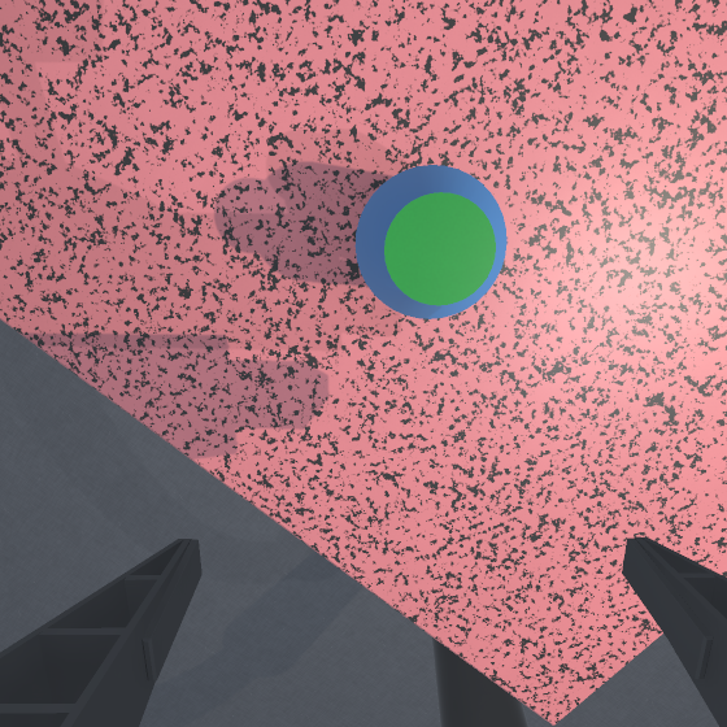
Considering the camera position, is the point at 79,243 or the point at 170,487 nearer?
the point at 79,243

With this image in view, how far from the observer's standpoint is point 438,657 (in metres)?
0.64

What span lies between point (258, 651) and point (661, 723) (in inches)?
37.38

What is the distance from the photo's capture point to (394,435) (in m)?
0.29

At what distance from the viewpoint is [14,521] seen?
1227 millimetres

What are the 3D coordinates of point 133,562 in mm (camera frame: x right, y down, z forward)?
(-518, 448, 1239)

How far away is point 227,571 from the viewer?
1233 millimetres

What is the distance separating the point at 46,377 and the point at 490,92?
1149 millimetres

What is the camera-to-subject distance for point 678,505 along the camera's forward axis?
0.956 ft

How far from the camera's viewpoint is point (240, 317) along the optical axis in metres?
0.28

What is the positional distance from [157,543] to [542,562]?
1112 mm

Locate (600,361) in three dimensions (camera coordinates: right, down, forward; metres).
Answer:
(0.118, -0.001, 0.274)

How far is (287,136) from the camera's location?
0.26 meters

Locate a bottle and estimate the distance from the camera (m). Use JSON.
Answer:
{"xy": [431, 242], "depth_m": 0.148}

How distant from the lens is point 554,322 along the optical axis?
0.27 meters

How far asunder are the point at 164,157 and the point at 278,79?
6.5cm

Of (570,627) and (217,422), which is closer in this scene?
(217,422)

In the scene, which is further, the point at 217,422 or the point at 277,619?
the point at 277,619
